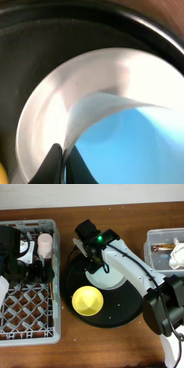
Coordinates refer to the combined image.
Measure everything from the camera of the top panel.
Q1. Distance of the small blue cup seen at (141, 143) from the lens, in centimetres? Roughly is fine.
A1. 15 centimetres

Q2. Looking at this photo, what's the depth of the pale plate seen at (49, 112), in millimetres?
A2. 170 millimetres

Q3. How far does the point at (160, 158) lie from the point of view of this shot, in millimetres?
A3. 128 millimetres

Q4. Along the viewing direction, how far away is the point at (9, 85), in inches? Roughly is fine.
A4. 6 inches

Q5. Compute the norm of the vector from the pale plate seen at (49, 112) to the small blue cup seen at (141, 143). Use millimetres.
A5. 90 millimetres

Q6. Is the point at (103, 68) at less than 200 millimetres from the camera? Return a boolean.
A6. True

